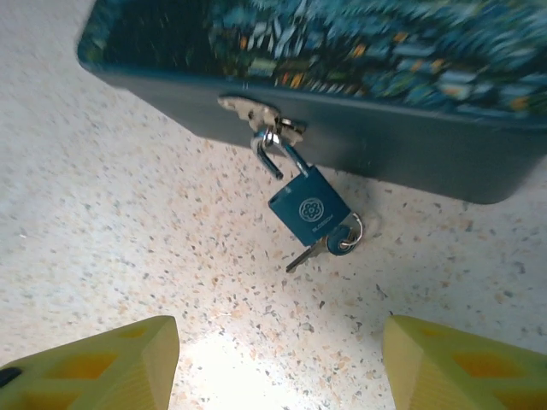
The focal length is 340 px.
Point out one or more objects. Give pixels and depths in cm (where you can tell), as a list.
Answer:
- small ring (355, 230)
- key (340, 242): 14.3 cm
- desk (128, 213): 20.7 cm
- padlock (309, 209): 13.3 cm
- painted box (385, 145): 10.4 cm
- hasp (256, 111): 10.8 cm

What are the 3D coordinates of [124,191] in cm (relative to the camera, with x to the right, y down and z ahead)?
(-9.6, -1.1, 21.3)

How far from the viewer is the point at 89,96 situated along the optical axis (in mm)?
250

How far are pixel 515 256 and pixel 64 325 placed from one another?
24.4 cm

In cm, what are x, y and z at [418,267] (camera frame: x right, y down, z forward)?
(5.9, 2.4, 13.6)

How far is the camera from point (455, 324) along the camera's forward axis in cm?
12.7

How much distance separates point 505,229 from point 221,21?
0.127 m

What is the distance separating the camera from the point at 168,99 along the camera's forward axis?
0.133 m

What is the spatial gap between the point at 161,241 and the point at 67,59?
19.6 centimetres

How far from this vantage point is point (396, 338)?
83 millimetres

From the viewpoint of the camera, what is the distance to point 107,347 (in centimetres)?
7.2

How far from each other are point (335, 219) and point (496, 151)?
0.064 metres

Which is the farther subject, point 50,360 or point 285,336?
point 285,336

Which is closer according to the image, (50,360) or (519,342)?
(50,360)

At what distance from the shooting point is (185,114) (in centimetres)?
15.2

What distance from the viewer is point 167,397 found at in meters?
0.086

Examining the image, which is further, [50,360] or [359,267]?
[359,267]

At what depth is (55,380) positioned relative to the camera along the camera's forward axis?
0.060 meters
